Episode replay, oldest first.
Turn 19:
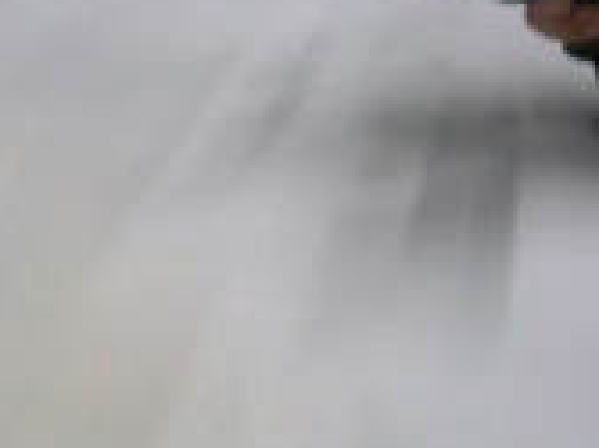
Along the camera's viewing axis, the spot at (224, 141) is 35 cm out.
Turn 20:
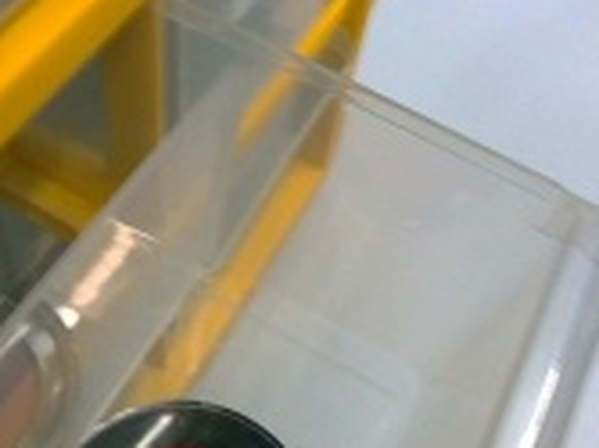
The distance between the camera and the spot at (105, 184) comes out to 21 cm.
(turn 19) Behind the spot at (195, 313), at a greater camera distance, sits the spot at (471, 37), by 20 cm.
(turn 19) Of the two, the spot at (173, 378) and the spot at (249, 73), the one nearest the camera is the spot at (173, 378).
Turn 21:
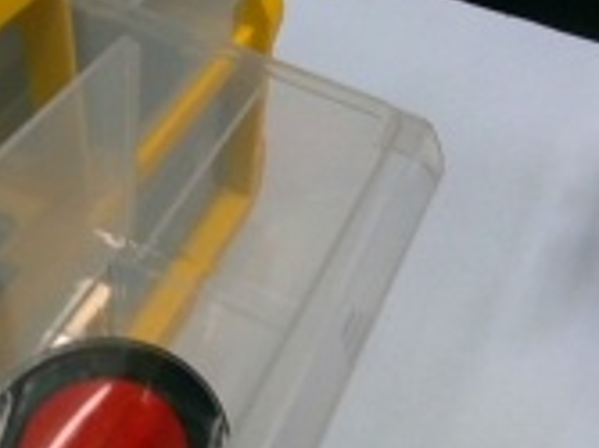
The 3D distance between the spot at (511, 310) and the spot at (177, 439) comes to 25 cm.
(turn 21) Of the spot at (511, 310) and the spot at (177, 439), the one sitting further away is the spot at (511, 310).
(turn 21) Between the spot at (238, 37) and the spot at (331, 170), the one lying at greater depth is the spot at (238, 37).
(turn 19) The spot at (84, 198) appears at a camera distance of 31 cm.
